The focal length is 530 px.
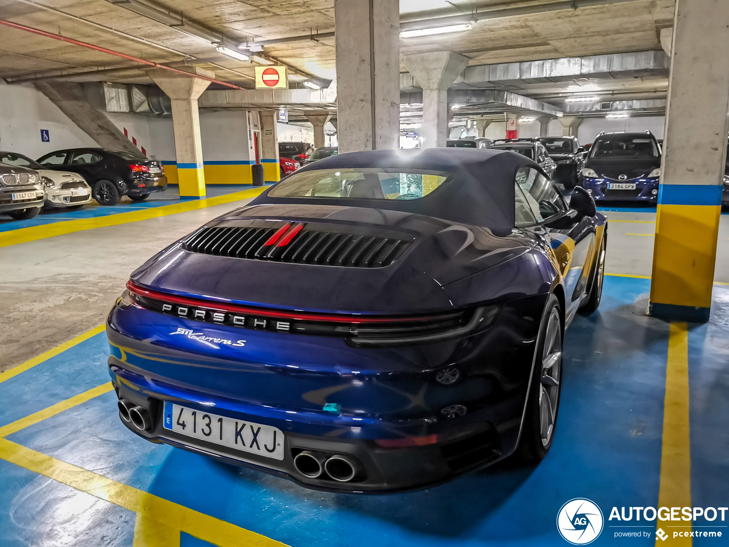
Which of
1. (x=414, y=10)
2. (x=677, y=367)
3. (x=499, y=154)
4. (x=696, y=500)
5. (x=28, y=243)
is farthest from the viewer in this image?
(x=414, y=10)

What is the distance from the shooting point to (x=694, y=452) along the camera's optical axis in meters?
2.34

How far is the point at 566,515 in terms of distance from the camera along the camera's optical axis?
76.2 inches

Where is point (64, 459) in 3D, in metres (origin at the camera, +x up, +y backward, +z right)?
(-0.82, -2.33, -1.33)

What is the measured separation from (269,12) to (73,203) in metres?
6.17

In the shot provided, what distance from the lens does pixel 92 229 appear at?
31.0 feet

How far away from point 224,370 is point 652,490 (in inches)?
67.3

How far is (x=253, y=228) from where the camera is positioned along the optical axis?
2.03m

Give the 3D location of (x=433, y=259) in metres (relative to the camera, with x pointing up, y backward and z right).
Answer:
(0.05, -1.73, 0.22)

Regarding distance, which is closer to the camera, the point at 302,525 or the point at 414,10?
the point at 302,525

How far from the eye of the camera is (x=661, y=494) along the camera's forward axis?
2041 mm

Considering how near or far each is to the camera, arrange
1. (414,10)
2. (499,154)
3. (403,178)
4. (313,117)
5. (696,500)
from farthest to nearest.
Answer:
(313,117), (414,10), (403,178), (499,154), (696,500)

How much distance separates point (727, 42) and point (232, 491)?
4.32 meters

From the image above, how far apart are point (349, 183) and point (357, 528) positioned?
167cm

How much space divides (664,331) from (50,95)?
1988 centimetres

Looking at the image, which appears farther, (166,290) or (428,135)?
(428,135)

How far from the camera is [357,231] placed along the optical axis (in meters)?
1.88

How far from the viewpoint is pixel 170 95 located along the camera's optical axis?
16.5 meters

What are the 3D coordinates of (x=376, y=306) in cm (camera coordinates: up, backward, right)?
(-10, -155, 3)

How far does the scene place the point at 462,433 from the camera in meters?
1.61

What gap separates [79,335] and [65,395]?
1.15 m

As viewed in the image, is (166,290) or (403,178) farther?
(403,178)

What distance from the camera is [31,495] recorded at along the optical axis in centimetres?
208
